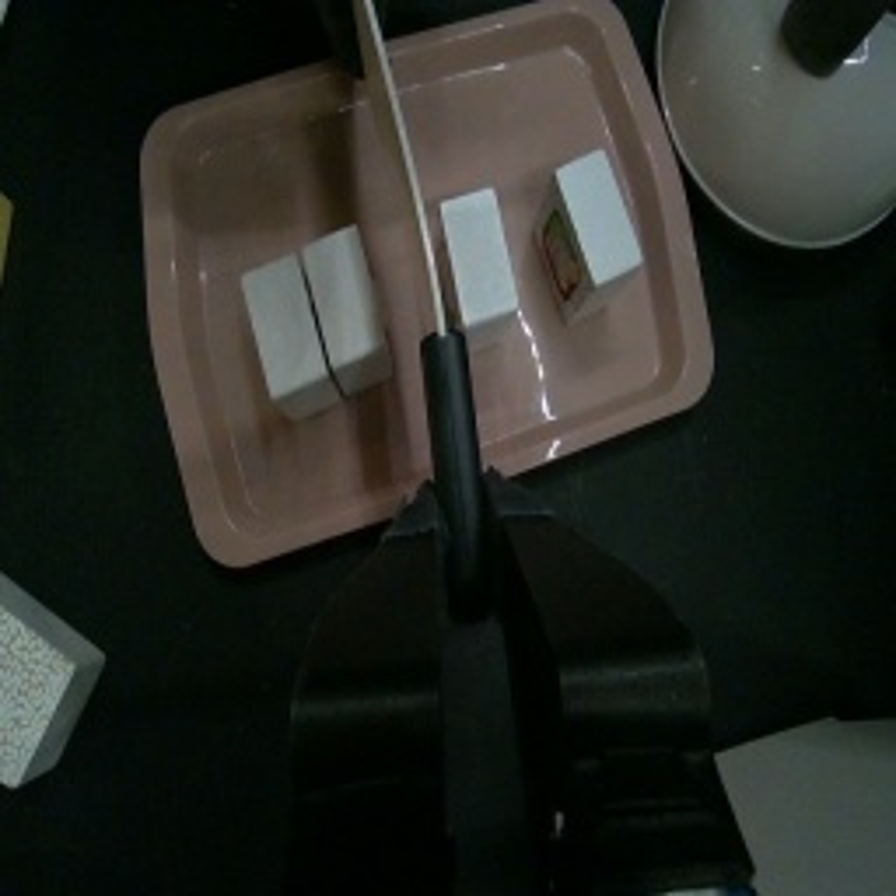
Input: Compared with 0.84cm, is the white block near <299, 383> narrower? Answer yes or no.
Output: no
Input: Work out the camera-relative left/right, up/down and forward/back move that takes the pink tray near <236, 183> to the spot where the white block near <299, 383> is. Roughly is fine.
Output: right by 4cm / down by 7cm / back by 5cm
